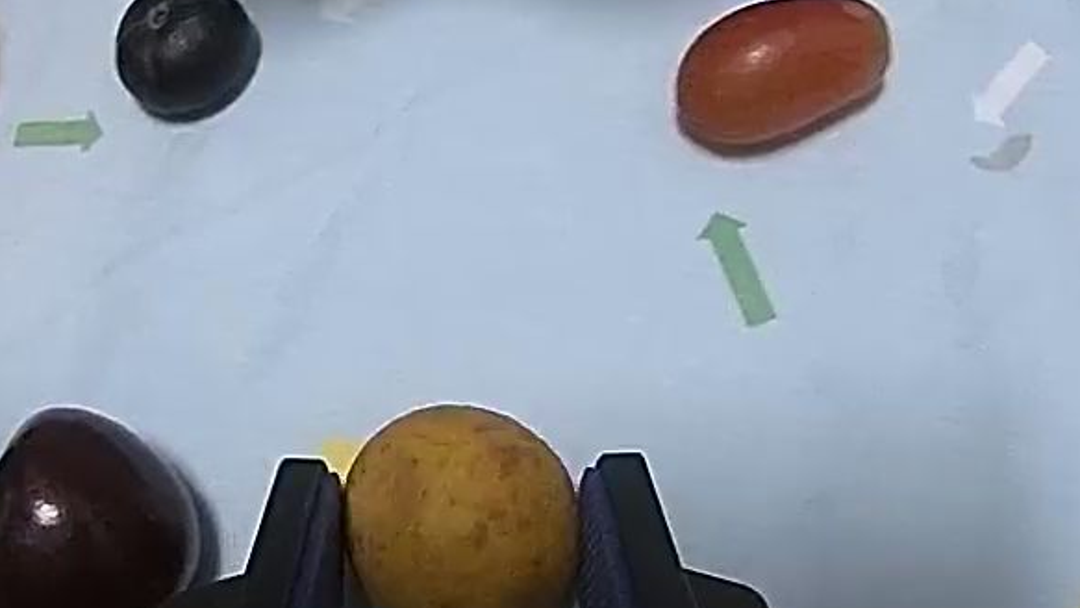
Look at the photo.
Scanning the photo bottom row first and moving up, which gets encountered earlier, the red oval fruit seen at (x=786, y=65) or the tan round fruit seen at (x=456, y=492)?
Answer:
the tan round fruit
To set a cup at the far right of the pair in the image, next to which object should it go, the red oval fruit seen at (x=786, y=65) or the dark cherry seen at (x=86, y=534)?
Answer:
the red oval fruit
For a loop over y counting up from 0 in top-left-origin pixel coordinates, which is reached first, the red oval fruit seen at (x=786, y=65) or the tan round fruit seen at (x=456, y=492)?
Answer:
the red oval fruit
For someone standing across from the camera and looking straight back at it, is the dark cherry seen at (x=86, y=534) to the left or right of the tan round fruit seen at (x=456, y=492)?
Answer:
right
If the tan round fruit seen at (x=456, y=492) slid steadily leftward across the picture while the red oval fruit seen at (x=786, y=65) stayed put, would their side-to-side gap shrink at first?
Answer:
no
